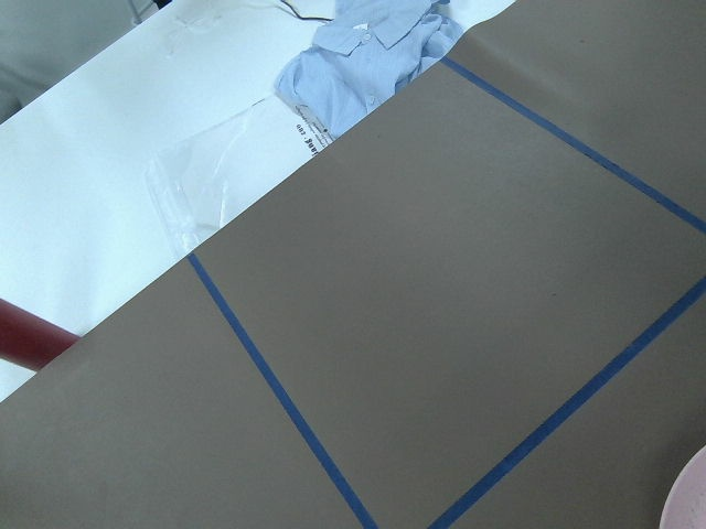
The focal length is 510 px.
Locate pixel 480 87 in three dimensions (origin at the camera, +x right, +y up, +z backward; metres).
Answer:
(0.141, 0.201, -0.572)

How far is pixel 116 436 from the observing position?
45.8 centimetres

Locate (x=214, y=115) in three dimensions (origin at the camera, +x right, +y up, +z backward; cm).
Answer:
(-18.6, 20.4, -68.7)

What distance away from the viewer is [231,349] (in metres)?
0.478

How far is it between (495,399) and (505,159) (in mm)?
246

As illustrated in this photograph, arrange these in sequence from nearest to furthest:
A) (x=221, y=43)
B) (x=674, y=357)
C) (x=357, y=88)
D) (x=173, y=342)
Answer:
(x=674, y=357) < (x=173, y=342) < (x=357, y=88) < (x=221, y=43)

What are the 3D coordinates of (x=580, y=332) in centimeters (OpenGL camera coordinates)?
(18.8, -5.4, -42.6)

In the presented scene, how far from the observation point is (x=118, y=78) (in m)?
0.779

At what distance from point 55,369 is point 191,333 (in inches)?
5.50

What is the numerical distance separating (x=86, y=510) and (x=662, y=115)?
25.56 inches

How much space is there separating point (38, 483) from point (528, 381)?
434 mm

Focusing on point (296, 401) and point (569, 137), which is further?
point (569, 137)

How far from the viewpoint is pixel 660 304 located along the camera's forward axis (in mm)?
423

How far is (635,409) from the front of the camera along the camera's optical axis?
39.1cm

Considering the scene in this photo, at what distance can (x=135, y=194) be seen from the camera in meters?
0.641

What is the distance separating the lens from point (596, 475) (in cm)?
37.5

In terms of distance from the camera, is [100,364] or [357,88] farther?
[357,88]

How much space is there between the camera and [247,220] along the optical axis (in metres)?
0.552

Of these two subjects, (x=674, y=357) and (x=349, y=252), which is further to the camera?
(x=349, y=252)

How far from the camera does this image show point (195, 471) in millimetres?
434

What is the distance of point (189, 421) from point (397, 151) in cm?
34.0

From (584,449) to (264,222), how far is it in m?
0.363

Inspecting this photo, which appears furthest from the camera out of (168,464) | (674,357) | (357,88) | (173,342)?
(357,88)
